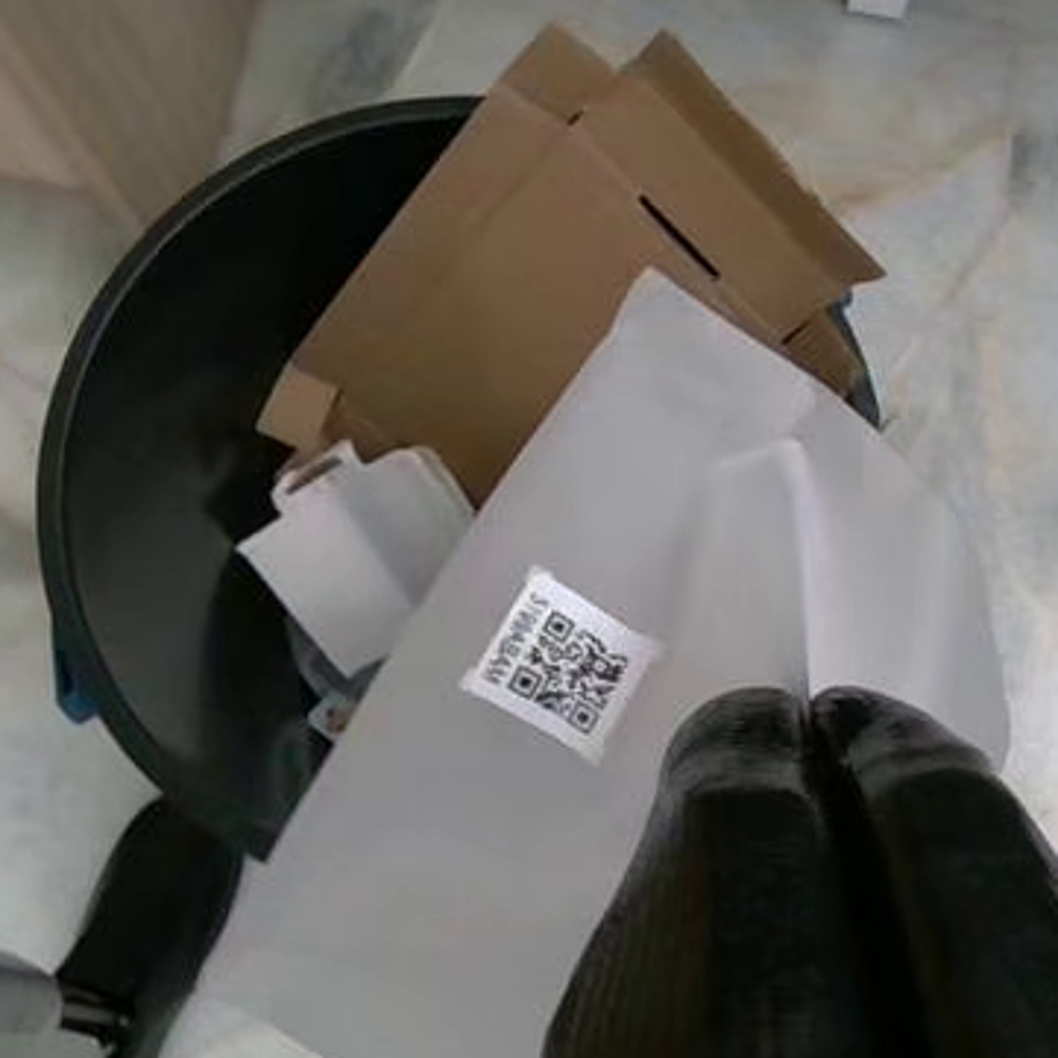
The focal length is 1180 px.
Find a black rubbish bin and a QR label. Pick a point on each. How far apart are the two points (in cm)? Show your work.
Black rubbish bin: pixel (153, 455), depth: about 45.0 cm
QR label: pixel (564, 666), depth: about 13.4 cm
Gap in the image plane: about 18.6 cm
Depth gap = 45.0 - 13.4 = 31.6 cm
Distance = sqrt(gap in the image plane^2 + depth gap^2) = sqrt(18.6^2 + 31.6^2) = 36.7 cm
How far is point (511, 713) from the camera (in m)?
0.133
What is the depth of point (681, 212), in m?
0.393
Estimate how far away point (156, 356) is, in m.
0.430
